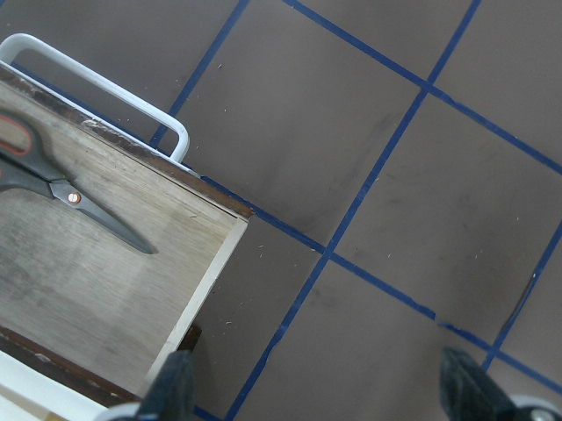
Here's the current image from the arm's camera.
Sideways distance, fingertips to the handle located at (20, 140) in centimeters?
left: 24.0 cm
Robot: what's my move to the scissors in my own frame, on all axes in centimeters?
left: 23.3 cm, up: 7.5 cm and forward: 19.5 cm
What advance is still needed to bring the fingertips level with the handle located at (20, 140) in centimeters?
19.9 cm
